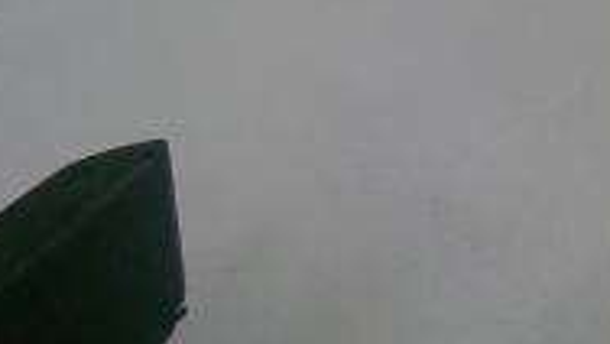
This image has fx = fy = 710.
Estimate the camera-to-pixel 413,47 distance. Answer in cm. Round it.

24 cm

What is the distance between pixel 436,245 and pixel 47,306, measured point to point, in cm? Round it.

13 cm

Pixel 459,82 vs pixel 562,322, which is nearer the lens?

pixel 562,322

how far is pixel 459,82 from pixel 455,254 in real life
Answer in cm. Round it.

7 cm

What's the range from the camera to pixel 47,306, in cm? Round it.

7 cm

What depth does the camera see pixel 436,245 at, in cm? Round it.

19 cm

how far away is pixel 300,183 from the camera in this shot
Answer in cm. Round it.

20 cm

